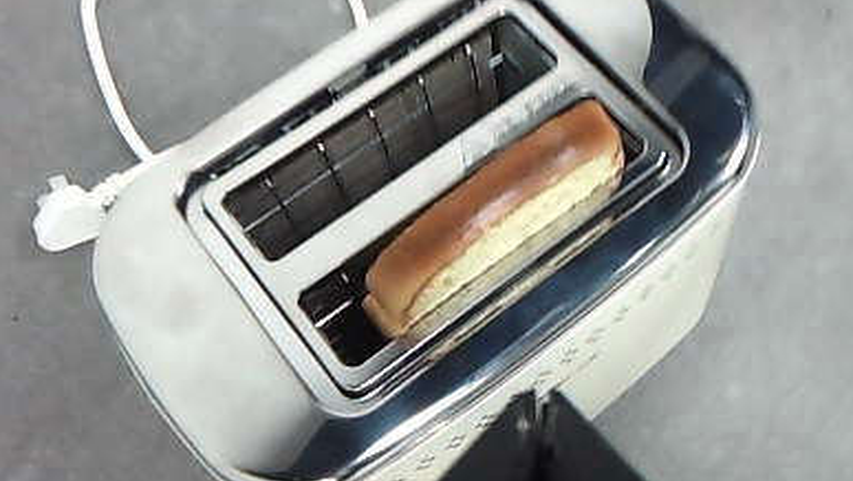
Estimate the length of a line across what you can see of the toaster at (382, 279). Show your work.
Real size ≈ 24.7 cm
Endpoints: (163, 417), (728, 64)
Size in the image = √((728 - 163)² + (417 - 64)²) = 666 px
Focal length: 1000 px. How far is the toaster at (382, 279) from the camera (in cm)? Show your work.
Distance = focal length × real size / size in the image = 1000 × 24.7 / 666 = 37.1 cm
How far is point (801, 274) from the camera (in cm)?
55.2
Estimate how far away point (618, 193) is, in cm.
37.4
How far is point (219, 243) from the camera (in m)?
0.37
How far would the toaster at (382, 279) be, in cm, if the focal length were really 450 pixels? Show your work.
Distance = focal length × real size / size in the image = 450 × 24.7 / 666 = 16.7 cm
